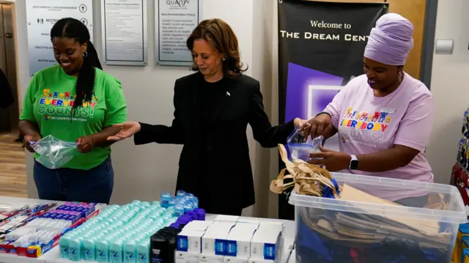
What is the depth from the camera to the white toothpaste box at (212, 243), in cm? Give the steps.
Opposite edges: (218, 226), (218, 255)
Real span across the view ≈ 9.9 cm
Apparent span = 255 − 226 = 29 px
Focal length ≈ 430 px
Distance = focal length × real span / apparent span = 430 × 9.9 / 29 = 146.8 cm
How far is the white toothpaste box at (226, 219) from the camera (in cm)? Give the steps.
Opposite edges: (215, 217), (238, 219)
Real span across the view ≈ 9.6 cm
Apparent span = √((238 − 215)² + (219 − 217)²) = 23 px
Distance = focal length × real span / apparent span = 430 × 9.6 / 23 = 179.5 cm
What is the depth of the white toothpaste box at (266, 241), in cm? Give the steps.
Opposite edges: (266, 224), (266, 262)
Real span across the view ≈ 13.1 cm
Apparent span = 262 − 224 = 38 px
Distance = focal length × real span / apparent span = 430 × 13.1 / 38 = 148.2 cm
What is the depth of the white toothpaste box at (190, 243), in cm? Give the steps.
Opposite edges: (176, 241), (201, 241)
Real span across the view ≈ 8.3 cm
Apparent span = 201 − 176 = 25 px
Distance = focal length × real span / apparent span = 430 × 8.3 / 25 = 142.8 cm
